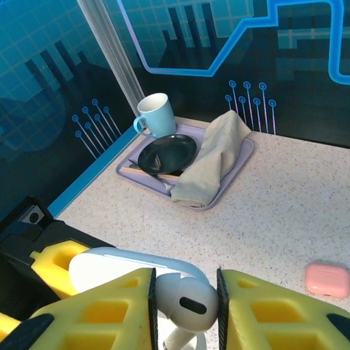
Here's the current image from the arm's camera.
what depth is the crumpled grey-beige cloth seen at (212,156) at
Give it in mm.
593
Distance of the lavender tray seen at (239,166) from the lens? Give it in mm.
621
I want to know how far the surface at (60,121) is from the camera. Give it in mm.
740
Distance of the pale blue mug seen at (156,114) from the lens? Give it in mm.
713
Let me know the depth of the black plate seen at (167,153). Give it in mm.
722
Looking at this photo, what's the depth of the surface at (240,149)? Give it in mm.
650
